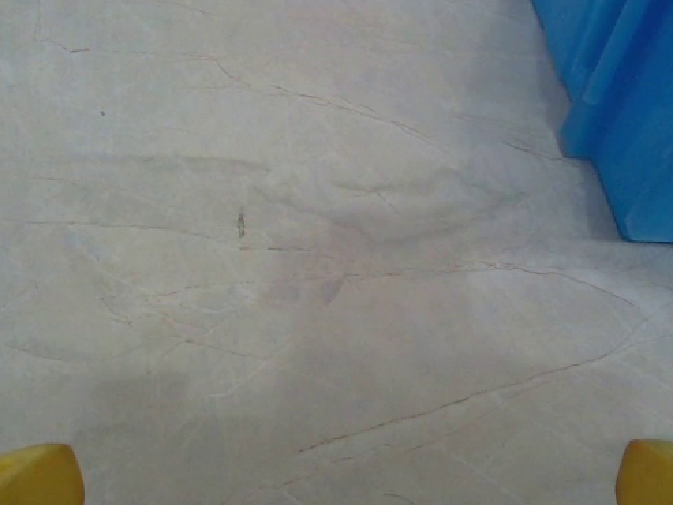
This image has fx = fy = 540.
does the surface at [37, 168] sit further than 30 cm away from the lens No.
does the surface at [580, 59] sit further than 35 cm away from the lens No.
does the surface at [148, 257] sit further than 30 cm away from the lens No.
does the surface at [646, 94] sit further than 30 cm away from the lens No.
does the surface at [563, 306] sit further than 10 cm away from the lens Yes.
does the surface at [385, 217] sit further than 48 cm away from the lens No.
